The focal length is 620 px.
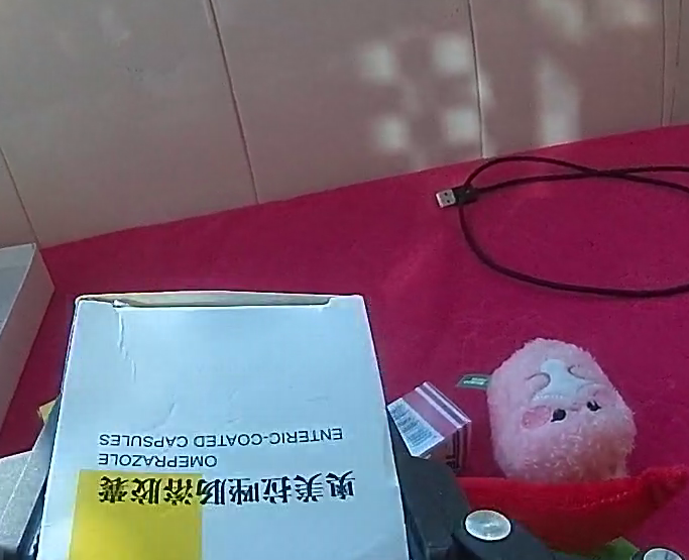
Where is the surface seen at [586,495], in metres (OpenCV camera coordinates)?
(0.091, 0.077, 0.205)

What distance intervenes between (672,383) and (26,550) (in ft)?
1.016

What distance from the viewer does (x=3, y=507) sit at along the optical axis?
77 millimetres

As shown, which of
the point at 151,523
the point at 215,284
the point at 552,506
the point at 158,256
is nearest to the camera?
the point at 151,523

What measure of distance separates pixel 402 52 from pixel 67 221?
1.024 ft

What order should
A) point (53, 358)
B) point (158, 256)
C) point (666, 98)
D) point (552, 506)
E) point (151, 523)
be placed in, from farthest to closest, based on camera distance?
1. point (666, 98)
2. point (158, 256)
3. point (53, 358)
4. point (552, 506)
5. point (151, 523)

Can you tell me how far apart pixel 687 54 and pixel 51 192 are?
0.595 meters

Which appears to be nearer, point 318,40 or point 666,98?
point 318,40

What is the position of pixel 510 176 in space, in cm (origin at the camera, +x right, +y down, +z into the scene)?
(13.6, -8.1, 48.4)

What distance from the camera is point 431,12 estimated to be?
1.473 ft

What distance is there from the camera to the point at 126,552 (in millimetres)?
74

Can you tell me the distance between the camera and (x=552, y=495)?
8.20 inches

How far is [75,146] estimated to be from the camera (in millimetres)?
457

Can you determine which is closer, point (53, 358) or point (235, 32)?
point (53, 358)

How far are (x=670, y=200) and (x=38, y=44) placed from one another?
0.493m

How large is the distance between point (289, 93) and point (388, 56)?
8.4 cm

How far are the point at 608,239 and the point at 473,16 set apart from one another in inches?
7.93

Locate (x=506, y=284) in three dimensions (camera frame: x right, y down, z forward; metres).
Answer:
(0.102, 0.003, 0.380)

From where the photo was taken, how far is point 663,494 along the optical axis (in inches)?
7.73

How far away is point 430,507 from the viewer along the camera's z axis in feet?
0.292

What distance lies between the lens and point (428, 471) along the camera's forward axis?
97mm

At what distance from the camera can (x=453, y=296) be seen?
378mm

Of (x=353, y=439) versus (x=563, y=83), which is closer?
(x=353, y=439)
